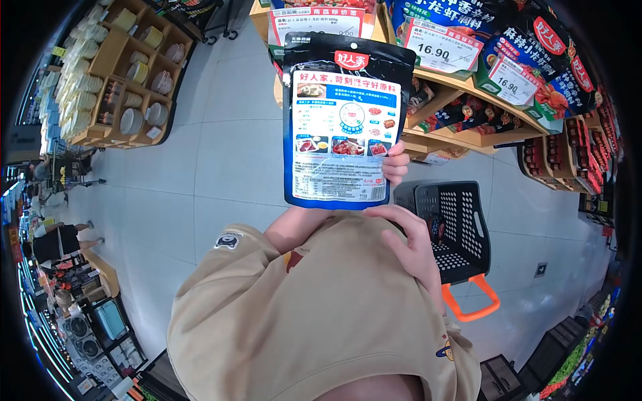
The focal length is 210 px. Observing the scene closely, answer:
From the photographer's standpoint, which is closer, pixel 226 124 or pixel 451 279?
pixel 451 279

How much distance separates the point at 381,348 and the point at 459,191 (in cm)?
114.0

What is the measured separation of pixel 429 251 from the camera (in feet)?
0.79

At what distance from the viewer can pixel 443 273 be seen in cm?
81.6

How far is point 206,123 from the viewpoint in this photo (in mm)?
1466

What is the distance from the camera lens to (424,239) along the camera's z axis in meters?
0.24

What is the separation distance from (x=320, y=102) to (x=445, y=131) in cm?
64.0

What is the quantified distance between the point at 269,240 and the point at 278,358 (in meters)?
0.24

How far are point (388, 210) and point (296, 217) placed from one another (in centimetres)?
16.3

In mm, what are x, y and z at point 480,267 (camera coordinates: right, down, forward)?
(792, 288, 740)

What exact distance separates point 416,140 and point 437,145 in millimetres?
118

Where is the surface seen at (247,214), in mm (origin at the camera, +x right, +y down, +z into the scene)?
(-550, 43, 1549)

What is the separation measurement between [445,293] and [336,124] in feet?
2.49

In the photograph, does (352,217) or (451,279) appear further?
(451,279)

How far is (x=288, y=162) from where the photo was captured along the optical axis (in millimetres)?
290

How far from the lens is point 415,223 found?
24.6 centimetres

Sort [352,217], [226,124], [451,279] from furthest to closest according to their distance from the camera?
[226,124] > [451,279] > [352,217]

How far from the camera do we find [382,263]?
0.29 m

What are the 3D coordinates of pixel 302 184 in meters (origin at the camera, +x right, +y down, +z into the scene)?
(-0.023, -0.034, 0.292)

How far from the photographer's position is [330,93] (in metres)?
0.24

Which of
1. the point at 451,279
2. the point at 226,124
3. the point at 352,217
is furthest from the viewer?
the point at 226,124

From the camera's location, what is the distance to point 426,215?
1.30 m
